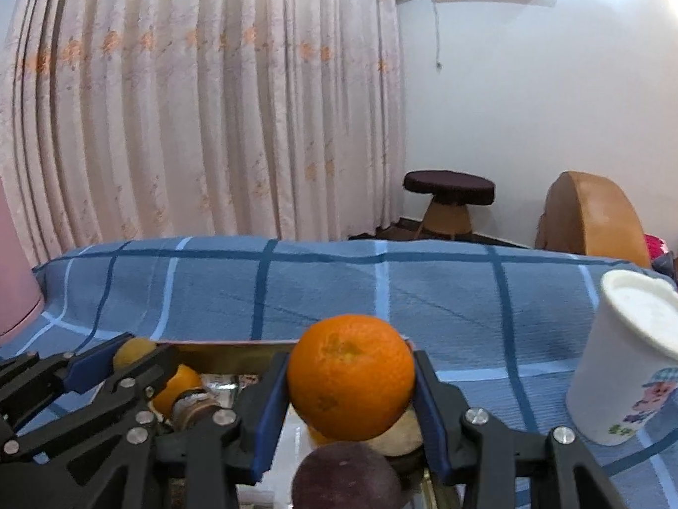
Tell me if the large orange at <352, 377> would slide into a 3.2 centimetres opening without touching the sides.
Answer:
no
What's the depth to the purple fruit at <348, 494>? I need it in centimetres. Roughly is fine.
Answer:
roughly 10 centimetres
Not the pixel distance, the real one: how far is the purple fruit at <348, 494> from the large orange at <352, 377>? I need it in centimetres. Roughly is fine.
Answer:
roughly 5 centimetres
